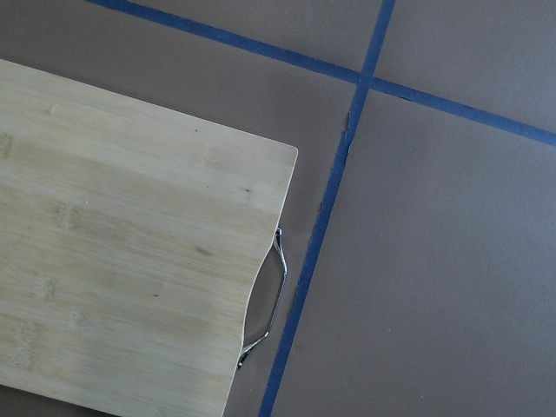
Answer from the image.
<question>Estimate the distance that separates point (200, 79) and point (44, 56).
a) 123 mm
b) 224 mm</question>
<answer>a</answer>
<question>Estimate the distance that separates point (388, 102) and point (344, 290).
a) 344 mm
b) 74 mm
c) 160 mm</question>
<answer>c</answer>
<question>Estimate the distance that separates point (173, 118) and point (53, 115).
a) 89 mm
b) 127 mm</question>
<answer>a</answer>
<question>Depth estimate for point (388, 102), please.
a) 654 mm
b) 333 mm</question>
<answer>b</answer>
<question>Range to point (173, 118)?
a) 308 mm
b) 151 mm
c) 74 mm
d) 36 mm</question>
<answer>a</answer>
